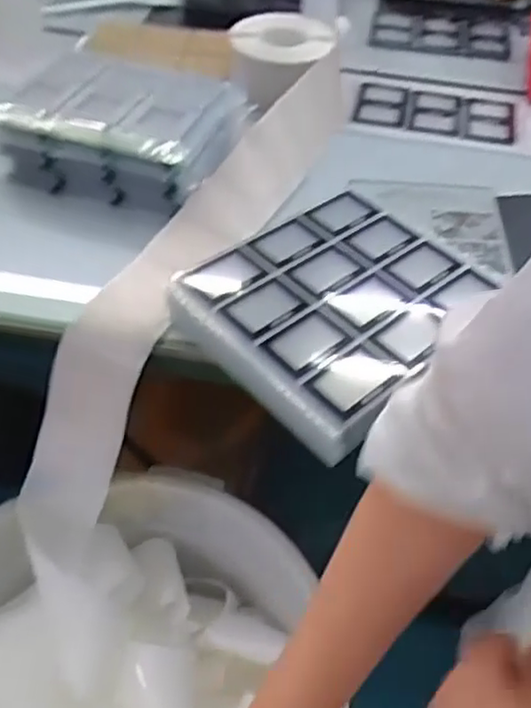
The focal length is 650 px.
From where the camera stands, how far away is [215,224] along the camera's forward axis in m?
0.933

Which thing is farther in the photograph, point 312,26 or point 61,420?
point 312,26

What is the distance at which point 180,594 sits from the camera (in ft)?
2.864

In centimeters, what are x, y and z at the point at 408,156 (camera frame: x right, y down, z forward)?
(22.6, -30.6, 101.6)

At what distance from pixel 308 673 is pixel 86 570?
0.481 meters

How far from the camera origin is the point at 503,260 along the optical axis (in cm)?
81.5

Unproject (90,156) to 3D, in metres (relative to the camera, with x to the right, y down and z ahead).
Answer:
(-0.224, -0.255, 0.895)

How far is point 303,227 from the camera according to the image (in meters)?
0.816

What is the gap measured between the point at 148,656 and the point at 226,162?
2.199 feet

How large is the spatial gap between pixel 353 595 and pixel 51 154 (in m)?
0.762

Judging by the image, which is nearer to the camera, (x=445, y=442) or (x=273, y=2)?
(x=445, y=442)

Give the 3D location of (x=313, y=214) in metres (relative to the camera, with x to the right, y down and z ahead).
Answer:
(0.062, -0.174, 0.829)

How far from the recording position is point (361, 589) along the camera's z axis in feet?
1.221

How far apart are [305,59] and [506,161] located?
350 millimetres

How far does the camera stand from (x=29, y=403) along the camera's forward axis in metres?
0.885

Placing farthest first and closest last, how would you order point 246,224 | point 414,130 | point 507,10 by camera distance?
point 507,10 → point 414,130 → point 246,224

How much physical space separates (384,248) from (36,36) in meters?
0.988

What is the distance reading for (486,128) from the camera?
1065mm

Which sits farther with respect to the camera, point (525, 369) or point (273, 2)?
point (273, 2)

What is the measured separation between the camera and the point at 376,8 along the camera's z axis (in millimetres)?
1366

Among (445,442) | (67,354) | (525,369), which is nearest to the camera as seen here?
(525,369)

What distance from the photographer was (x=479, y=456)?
1.043 ft

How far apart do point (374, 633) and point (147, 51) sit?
116.6 centimetres
